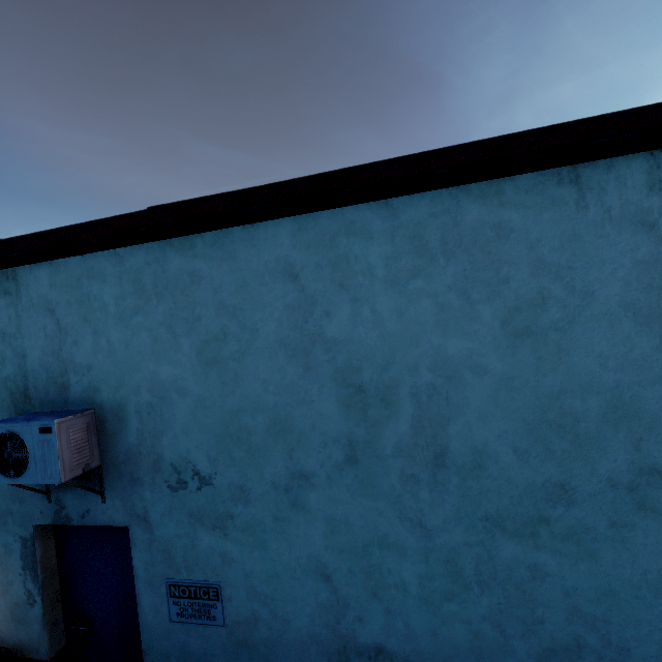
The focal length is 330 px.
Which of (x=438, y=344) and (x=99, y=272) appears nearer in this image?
(x=438, y=344)

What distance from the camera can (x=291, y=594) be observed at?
2.81 meters

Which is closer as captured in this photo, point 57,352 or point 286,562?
point 286,562

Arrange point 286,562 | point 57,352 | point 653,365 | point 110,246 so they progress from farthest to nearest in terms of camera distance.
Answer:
point 57,352, point 110,246, point 286,562, point 653,365

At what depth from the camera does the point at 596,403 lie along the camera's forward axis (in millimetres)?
2307

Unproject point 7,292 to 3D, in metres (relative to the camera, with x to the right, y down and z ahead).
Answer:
(-3.27, -0.39, 3.35)

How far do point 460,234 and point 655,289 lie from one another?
131 cm

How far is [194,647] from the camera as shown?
3021mm

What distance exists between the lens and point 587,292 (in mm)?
2299

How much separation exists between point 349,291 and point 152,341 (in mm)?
1862

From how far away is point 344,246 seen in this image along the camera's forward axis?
264cm

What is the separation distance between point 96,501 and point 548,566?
12.9 feet

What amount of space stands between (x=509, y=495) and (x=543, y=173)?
2338 mm

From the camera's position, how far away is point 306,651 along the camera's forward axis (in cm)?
280

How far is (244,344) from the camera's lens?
284 centimetres

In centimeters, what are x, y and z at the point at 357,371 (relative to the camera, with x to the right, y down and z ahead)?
(21, 33, 264)

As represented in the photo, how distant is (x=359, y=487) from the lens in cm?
267

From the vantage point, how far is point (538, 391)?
2381mm

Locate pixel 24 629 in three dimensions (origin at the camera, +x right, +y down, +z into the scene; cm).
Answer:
(-318, 310, 343)

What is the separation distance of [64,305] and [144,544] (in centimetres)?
240

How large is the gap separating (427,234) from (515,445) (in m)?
1.69

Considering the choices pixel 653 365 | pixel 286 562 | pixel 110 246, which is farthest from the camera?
pixel 110 246

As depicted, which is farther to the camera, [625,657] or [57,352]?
[57,352]
